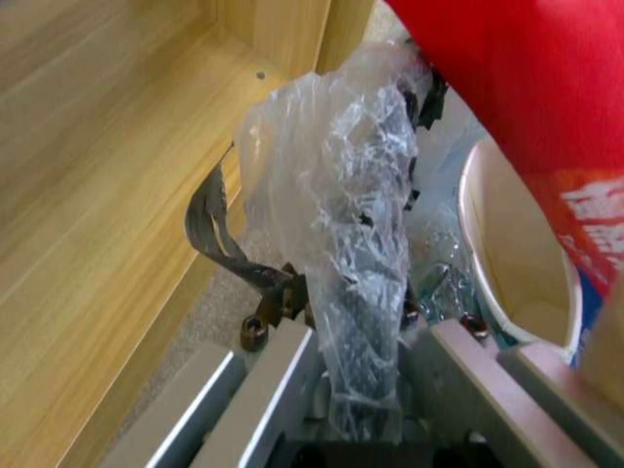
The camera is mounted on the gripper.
From where this photo was taken, how far away is the spot at (187, 130)? 41.8 cm.
From where this photo was taken, how far away is the spot at (218, 355)? 8.7 cm.
From where this photo was taken, how far away is the spot at (260, 33)? 49.6 cm.
From where this photo was taken, how far away is the spot at (520, 43)? 10.4 cm.
From where this photo was taken, how far away is the spot at (589, 100)? 10.6 cm.
From where this photo was taken, how far away is the spot at (242, 94)? 46.7 cm.
